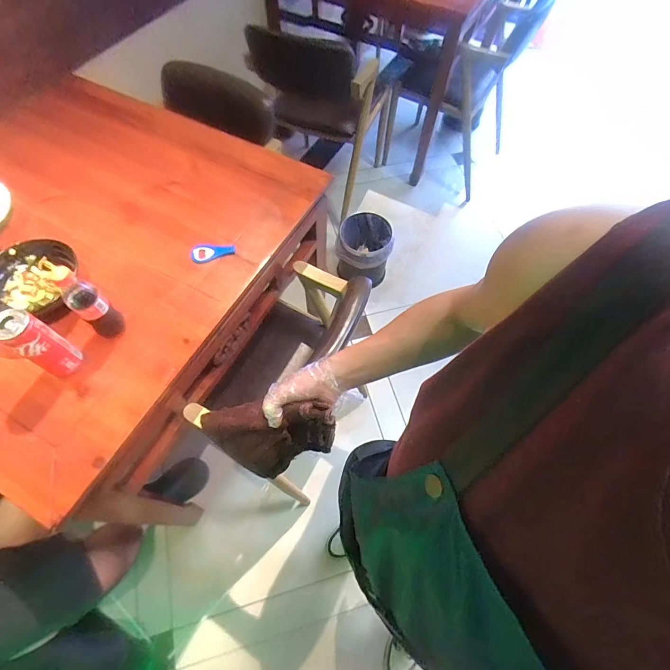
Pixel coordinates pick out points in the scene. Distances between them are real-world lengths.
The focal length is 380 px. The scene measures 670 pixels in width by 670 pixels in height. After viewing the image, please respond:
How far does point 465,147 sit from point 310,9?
1.048m

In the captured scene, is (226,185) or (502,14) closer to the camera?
(226,185)

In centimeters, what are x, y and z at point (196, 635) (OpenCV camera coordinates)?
(-40.0, 86.9, 109.2)

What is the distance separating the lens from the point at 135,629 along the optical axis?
1.075 meters

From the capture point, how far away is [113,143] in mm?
981

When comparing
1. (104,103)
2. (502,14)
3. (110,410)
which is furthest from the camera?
(502,14)

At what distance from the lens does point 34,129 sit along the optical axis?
0.990 m

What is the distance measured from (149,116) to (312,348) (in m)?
0.772

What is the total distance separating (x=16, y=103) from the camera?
3.279ft

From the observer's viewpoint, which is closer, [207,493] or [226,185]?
[226,185]

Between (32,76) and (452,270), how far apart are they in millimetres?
1553

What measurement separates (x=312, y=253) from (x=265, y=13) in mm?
1245

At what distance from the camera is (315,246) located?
3.408 ft

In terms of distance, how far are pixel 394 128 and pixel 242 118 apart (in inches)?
38.60

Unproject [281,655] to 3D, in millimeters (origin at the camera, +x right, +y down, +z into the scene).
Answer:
(-151, 905, 1067)

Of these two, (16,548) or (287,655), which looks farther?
(287,655)

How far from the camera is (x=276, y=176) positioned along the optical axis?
90.3 centimetres

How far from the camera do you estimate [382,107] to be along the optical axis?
5.518ft

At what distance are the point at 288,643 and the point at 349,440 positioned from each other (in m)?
0.597

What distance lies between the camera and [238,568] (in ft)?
3.916

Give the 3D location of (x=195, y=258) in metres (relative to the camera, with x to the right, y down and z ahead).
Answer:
(-0.294, -0.163, 0.797)

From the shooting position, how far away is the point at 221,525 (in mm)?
1225

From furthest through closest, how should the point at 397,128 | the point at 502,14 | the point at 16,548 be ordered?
1. the point at 397,128
2. the point at 502,14
3. the point at 16,548
